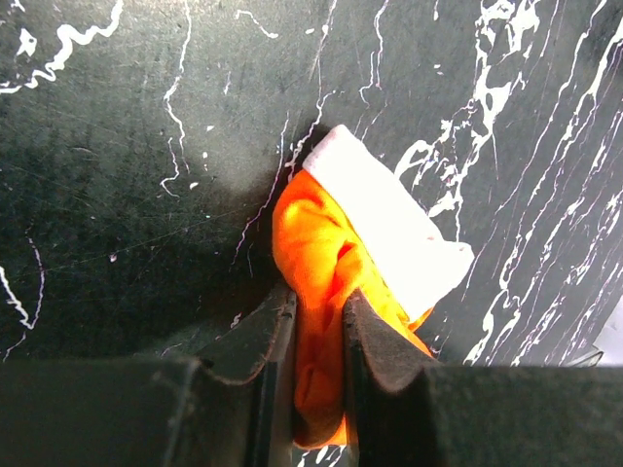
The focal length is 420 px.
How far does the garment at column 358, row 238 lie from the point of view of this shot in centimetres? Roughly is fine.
14 centimetres.
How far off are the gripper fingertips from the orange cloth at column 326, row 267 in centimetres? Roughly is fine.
3 centimetres.
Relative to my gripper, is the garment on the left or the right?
Right.
